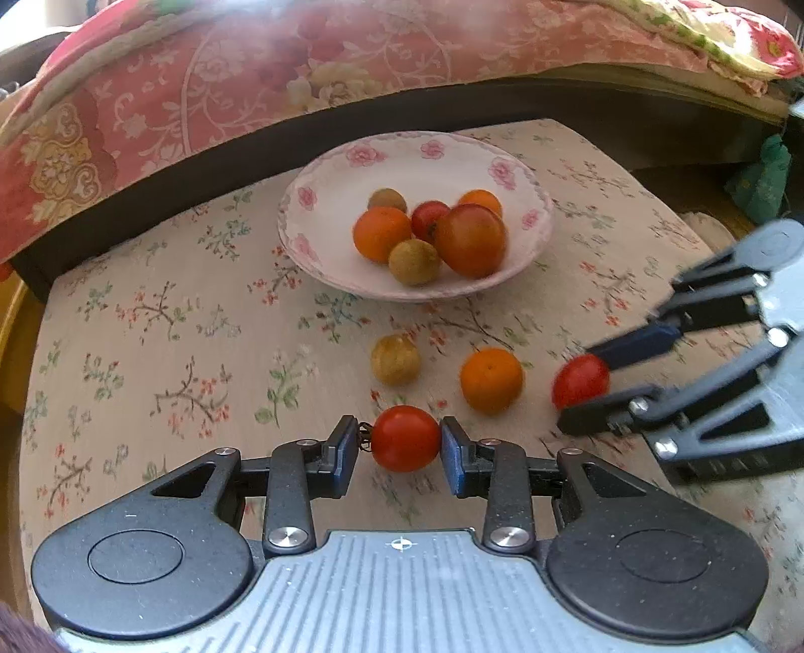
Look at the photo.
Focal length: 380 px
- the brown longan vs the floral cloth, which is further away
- The floral cloth.
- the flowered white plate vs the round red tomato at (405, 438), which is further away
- The flowered white plate.
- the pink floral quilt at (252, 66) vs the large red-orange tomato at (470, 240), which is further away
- The pink floral quilt.
